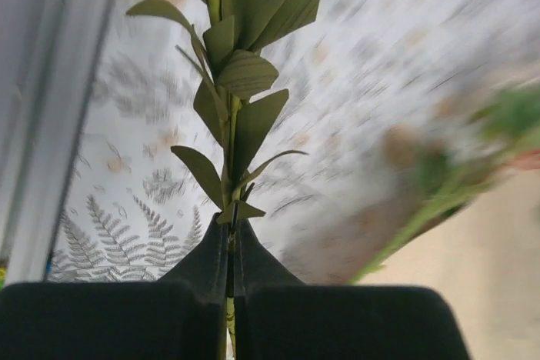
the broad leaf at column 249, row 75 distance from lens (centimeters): 11.4
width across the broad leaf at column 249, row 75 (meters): 0.017
